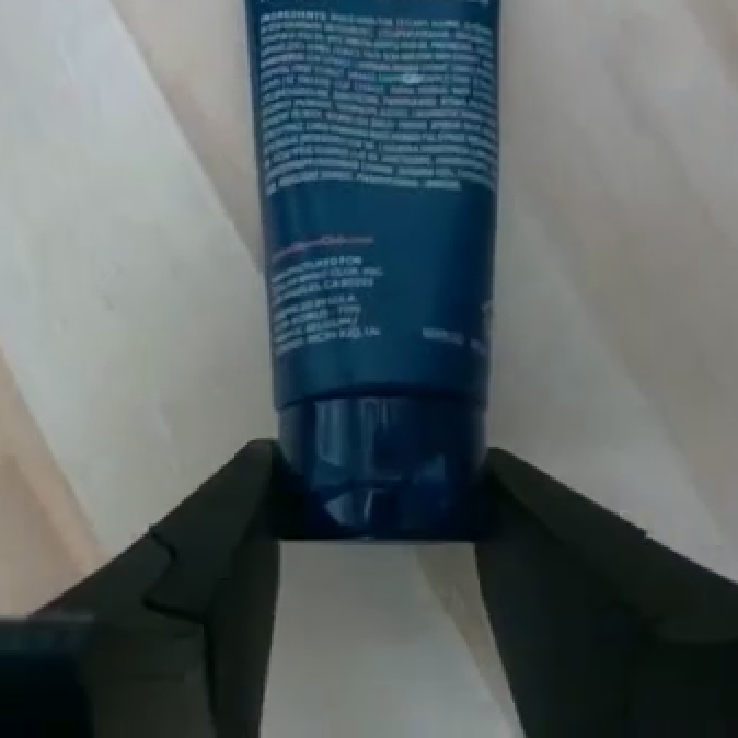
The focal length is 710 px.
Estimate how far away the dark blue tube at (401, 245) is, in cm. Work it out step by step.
Physical size ≈ 3.3 cm
Edge pixels: (266, 245), (493, 245)
Size in pixels = 493 - 266 = 227 px
Depth = focal length · physical size / size in pixels = 710 · 3.3 / 227 = 10.3 cm
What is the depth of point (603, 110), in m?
0.13
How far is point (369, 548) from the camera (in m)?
0.12
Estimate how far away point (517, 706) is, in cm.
8.6
